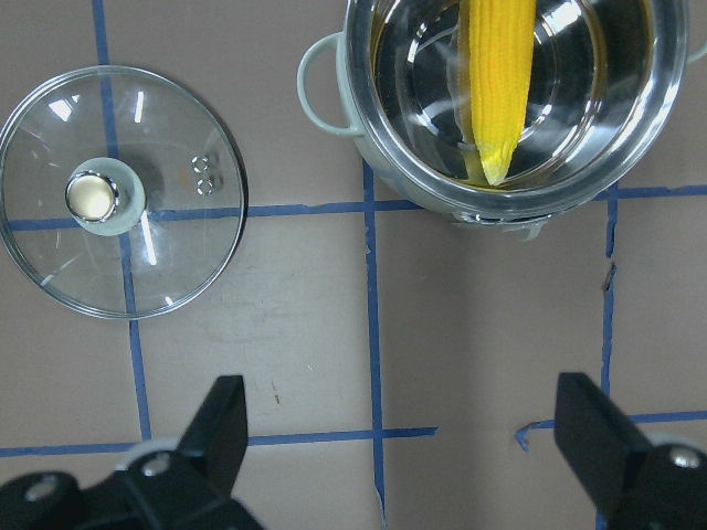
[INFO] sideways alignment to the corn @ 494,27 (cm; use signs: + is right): +8
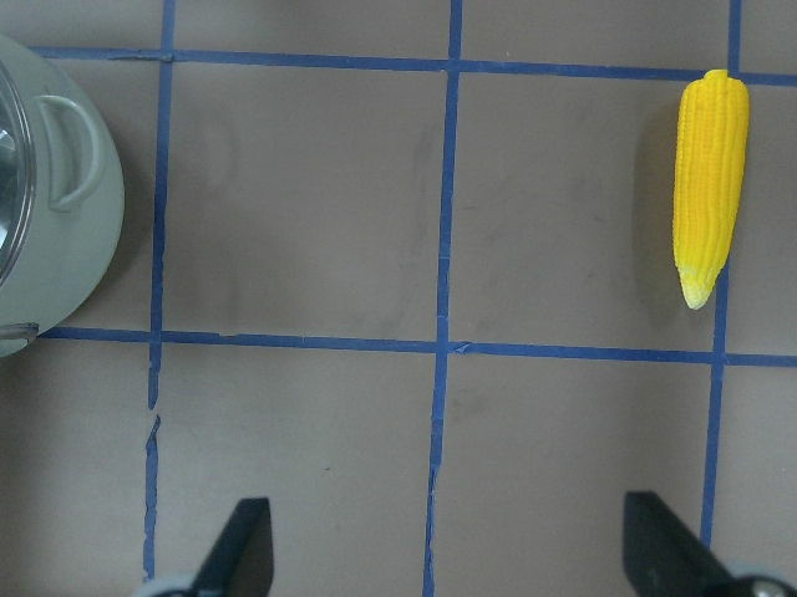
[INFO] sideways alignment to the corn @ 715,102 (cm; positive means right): +23
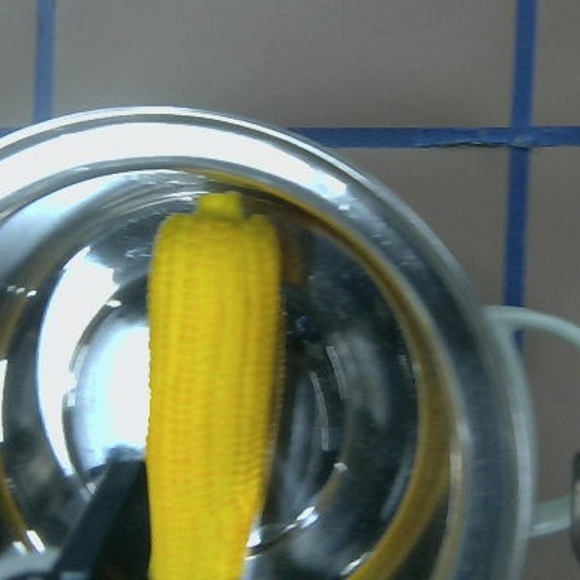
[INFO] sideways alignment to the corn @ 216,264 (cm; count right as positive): -5
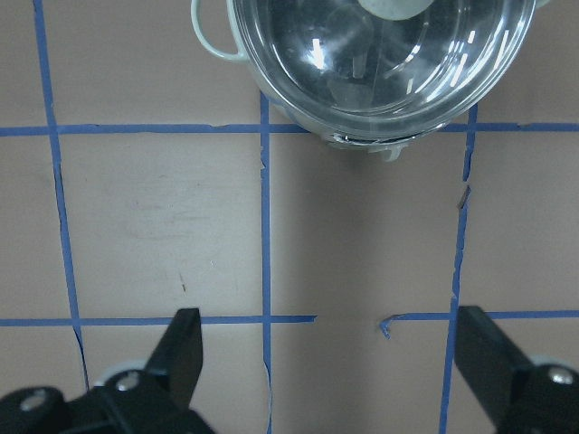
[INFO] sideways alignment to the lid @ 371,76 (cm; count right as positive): +6
